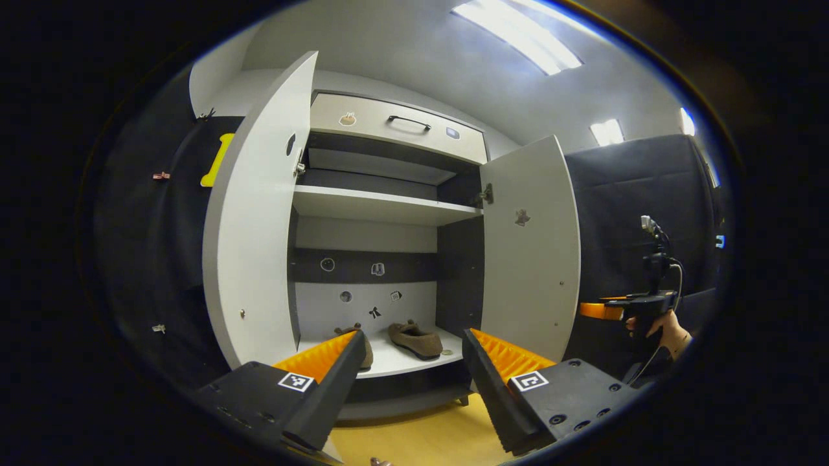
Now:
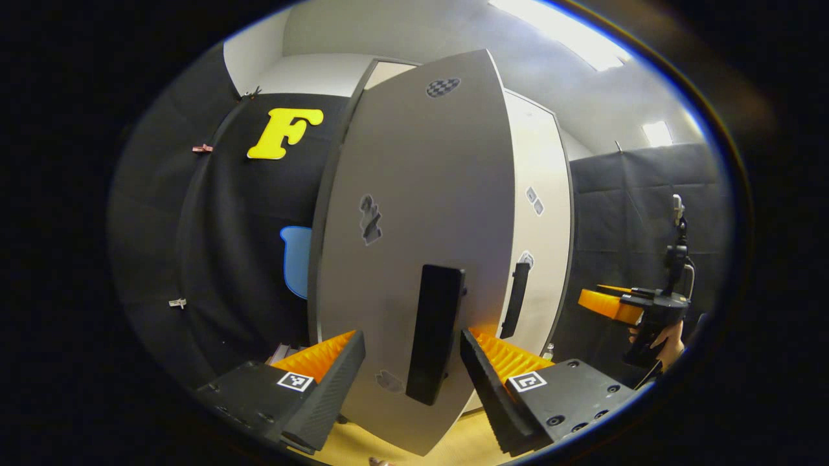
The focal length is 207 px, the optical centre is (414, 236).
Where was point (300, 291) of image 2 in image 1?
hidden
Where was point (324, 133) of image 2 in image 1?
hidden
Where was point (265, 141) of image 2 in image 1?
[215, 169]
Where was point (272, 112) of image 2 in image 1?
[223, 138]
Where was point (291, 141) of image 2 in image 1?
hidden
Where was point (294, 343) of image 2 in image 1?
hidden
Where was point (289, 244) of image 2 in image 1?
hidden
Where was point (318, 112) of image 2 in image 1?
hidden
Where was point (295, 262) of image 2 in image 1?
hidden
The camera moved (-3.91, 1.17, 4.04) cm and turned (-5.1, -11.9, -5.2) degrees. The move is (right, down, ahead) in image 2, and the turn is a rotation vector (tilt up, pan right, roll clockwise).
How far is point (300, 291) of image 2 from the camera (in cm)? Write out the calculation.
Match in image 1: hidden, so can't triangulate
Depth by eye ≈ 75.0 cm
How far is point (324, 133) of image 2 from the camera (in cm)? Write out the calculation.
Match in image 1: hidden, so can't triangulate
Depth by eye ≈ 81.8 cm
